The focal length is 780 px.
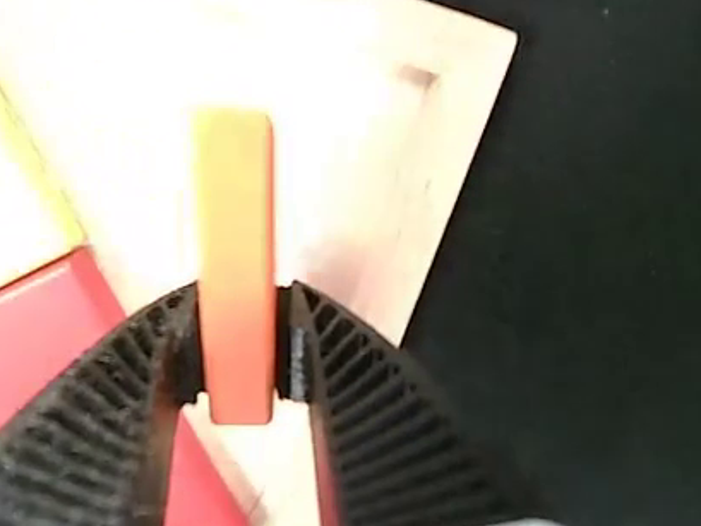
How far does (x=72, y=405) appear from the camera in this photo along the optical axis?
98mm

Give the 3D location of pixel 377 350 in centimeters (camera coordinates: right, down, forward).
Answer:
(0.4, 1.2, 11.2)

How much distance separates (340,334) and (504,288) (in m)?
0.04

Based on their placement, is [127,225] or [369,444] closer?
[369,444]

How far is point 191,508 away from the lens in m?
0.16

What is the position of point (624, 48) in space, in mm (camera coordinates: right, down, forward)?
(46, -36, 135)

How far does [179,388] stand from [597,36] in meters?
0.09

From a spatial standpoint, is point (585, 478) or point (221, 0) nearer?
point (221, 0)

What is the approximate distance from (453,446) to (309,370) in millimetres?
26

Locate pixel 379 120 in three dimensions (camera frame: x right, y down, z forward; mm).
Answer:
(5, -25, 136)

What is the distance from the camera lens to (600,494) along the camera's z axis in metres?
0.17

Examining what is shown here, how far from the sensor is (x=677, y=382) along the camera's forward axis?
0.514 ft

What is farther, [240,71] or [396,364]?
[240,71]

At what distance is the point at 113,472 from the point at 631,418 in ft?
0.35

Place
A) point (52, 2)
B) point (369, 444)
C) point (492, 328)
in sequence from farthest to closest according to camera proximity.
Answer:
point (492, 328) > point (52, 2) > point (369, 444)

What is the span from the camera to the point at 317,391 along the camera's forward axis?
4.20 inches

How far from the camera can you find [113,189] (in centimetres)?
13.8

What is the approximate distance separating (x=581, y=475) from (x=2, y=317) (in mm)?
116

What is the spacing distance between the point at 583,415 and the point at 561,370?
11 mm

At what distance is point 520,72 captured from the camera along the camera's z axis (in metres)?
0.14

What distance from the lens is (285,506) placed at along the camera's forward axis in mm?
162

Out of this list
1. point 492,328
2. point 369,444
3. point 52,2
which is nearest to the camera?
point 369,444

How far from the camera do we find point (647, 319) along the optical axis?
152 millimetres
